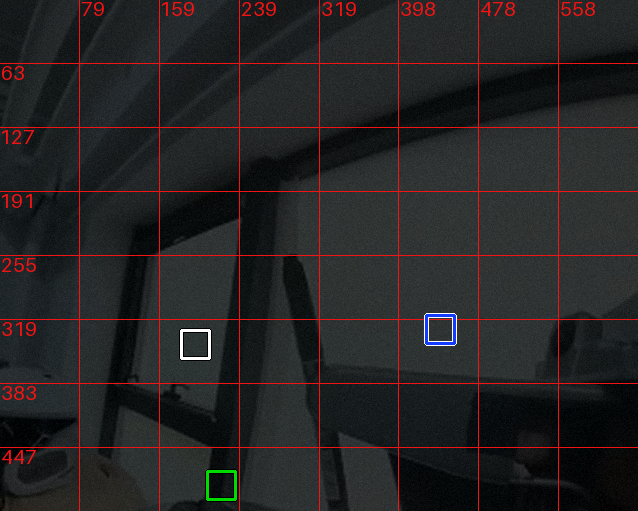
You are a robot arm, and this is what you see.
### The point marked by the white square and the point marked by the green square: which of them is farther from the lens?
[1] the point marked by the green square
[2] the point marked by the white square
2

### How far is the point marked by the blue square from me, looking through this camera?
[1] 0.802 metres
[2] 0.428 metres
1

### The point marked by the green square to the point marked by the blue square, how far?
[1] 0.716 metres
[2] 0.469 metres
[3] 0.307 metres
1

